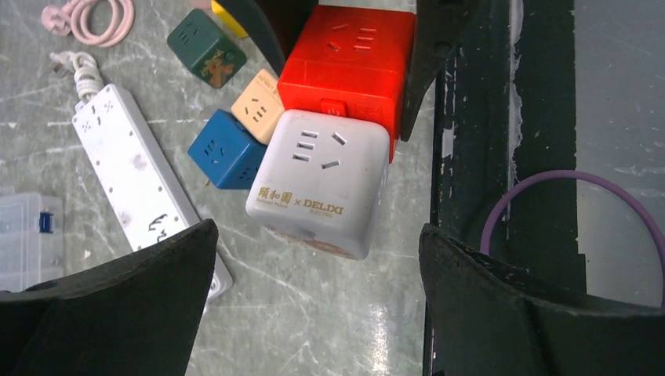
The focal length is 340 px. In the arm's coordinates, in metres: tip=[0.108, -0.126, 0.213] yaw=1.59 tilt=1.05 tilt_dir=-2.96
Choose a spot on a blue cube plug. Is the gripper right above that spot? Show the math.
Blue cube plug: pixel (225, 150)
Where the gripper would land: (317, 229)
Offset right in the picture ≈ -0.143 m
Offset up in the picture ≈ 0.081 m
Picture right, in the arm's axes = (cos(yaw), sin(yaw)) = (cos(1.59), sin(1.59)) = (-0.019, 1.000)
Picture up, in the arm's axes = (-sin(yaw), cos(yaw)) = (-1.000, -0.019)
Move = offset right * picture right + offset up * picture up = -0.143 * (-0.019, 1.000) + 0.081 * (-1.000, -0.019) = (-0.078, -0.145) m
Target = tip + move = (0.108, -0.126) + (-0.078, -0.145) = (0.030, -0.271) m
Length of the move = sqrt((-0.078)^2 + (-0.145)^2) = 0.165 m
Lined up (within 0.02 m)? 0.165 >= 0.02, so no
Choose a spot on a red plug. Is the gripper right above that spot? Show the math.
Red plug: pixel (343, 77)
Where the gripper would land: (317, 229)
Offset right in the picture ≈ 0.011 m
Offset up in the picture ≈ 0.070 m
Picture right, in the arm's axes = (cos(yaw), sin(yaw)) = (cos(1.59), sin(1.59)) = (-0.019, 1.000)
Picture up, in the arm's axes = (-sin(yaw), cos(yaw)) = (-1.000, -0.019)
Move = offset right * picture right + offset up * picture up = 0.011 * (-0.019, 1.000) + 0.070 * (-1.000, -0.019) = (-0.070, 0.010) m
Target = tip + move = (0.108, -0.126) + (-0.070, 0.010) = (0.038, -0.116) m
Length of the move = sqrt((-0.070)^2 + 0.010^2) = 0.071 m
Lined up (within 0.02 m)? 0.071 >= 0.02, so no
